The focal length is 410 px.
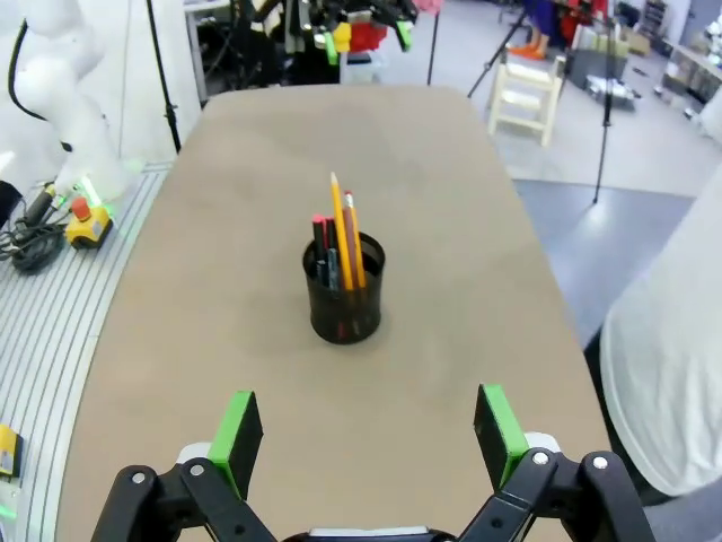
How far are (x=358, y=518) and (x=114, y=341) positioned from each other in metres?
0.356

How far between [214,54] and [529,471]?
12.597ft

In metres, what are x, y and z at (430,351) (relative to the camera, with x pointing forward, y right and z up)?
(0.447, 0.076, -0.079)

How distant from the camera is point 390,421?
39.4 cm

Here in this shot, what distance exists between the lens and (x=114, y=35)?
52.20 inches

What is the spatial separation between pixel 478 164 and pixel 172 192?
1.749 ft

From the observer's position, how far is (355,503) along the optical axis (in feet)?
1.119

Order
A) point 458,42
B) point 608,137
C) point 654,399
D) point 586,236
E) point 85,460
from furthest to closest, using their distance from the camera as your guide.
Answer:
1. point 458,42
2. point 608,137
3. point 586,236
4. point 654,399
5. point 85,460

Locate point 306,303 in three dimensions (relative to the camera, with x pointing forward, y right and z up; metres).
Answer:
(0.489, -0.067, -0.027)

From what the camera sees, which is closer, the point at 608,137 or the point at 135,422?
the point at 135,422

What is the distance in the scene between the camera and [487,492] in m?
0.345

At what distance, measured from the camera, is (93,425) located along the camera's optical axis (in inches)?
14.68

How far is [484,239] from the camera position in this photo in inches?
22.13

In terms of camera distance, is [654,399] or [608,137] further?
[608,137]

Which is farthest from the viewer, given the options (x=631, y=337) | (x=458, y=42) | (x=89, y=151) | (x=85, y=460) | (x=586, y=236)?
(x=458, y=42)

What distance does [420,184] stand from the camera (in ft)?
2.104

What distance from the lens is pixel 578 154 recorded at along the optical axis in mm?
2504

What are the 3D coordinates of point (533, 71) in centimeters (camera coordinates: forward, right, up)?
(225.3, 110.9, 135.3)

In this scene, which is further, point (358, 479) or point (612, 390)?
point (612, 390)

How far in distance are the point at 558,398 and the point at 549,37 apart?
435.1 cm

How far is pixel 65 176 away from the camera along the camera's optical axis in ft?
2.465

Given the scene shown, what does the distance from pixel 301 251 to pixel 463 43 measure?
417.7 centimetres

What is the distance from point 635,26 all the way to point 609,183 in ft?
16.877
